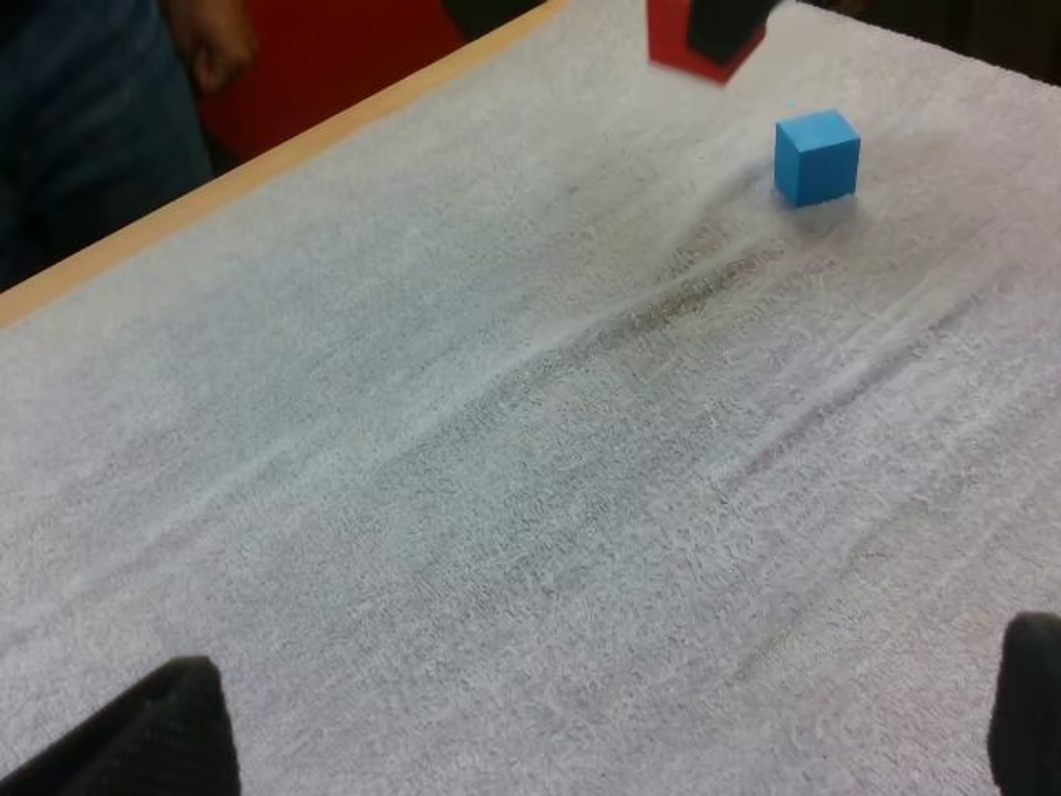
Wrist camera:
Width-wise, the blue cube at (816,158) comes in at 5.3cm.
